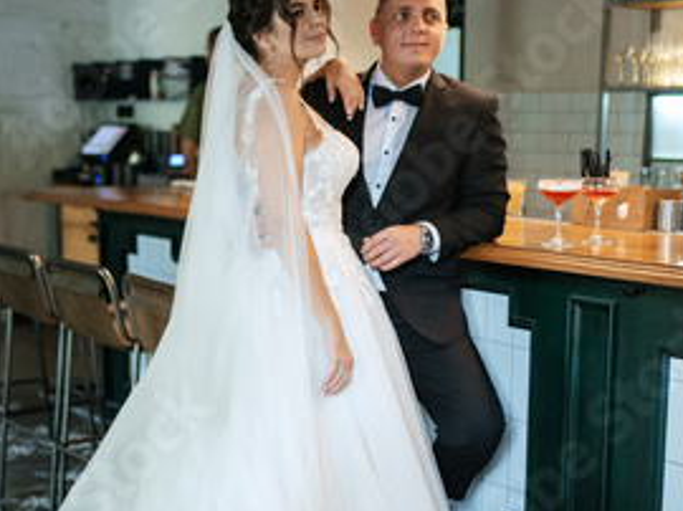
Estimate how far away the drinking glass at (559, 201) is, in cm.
316.6
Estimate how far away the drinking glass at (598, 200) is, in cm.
320.7
